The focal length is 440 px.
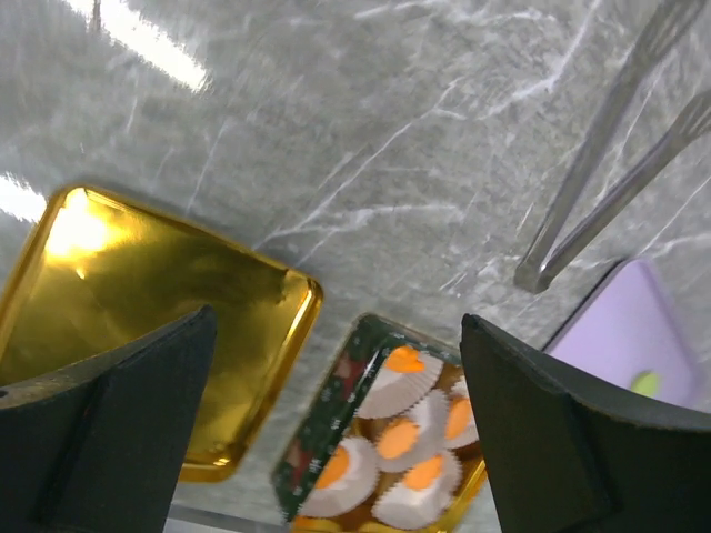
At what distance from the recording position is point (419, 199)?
334mm

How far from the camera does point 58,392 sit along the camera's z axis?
77 millimetres

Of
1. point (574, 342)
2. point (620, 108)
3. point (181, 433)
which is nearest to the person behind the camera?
point (181, 433)

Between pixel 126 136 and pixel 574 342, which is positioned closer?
pixel 126 136

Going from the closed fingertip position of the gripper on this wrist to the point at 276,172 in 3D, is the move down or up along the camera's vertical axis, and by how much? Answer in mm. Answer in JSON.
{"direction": "up", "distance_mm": 81}

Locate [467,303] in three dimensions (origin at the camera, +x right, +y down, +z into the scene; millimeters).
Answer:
(100, 30, 385)

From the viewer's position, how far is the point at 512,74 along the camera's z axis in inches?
13.15

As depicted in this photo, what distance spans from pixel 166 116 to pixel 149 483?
0.695ft

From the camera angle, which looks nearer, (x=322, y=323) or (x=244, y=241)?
(x=244, y=241)

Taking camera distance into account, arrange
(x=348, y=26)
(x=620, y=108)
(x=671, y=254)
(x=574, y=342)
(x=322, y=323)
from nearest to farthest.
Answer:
(x=348, y=26), (x=322, y=323), (x=620, y=108), (x=574, y=342), (x=671, y=254)

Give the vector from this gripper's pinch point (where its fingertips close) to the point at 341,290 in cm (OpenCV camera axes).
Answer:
(-0.3, -0.2, 18.2)

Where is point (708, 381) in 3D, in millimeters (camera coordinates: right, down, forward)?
(509, 161, 618)

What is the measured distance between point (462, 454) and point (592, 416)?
36.7 centimetres

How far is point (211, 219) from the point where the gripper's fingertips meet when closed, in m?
0.162

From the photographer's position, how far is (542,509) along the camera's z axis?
84 millimetres

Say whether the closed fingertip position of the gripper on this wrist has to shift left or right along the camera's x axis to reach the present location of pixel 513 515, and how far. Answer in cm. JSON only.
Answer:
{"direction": "right", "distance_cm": 4.3}

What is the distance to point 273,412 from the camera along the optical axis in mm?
340

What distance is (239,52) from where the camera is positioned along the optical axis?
0.837 ft

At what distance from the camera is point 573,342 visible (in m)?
0.458

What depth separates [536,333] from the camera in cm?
43.5

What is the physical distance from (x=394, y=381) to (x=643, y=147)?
13.02 inches

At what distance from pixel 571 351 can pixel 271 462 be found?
12.86 inches

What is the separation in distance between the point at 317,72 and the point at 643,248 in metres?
0.399

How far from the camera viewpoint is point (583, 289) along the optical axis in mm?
444

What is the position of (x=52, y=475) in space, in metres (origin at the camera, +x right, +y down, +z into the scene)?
(-0.049, 0.034, 0.070)

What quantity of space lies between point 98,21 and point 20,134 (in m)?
0.072

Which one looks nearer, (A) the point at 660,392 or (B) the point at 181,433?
(B) the point at 181,433
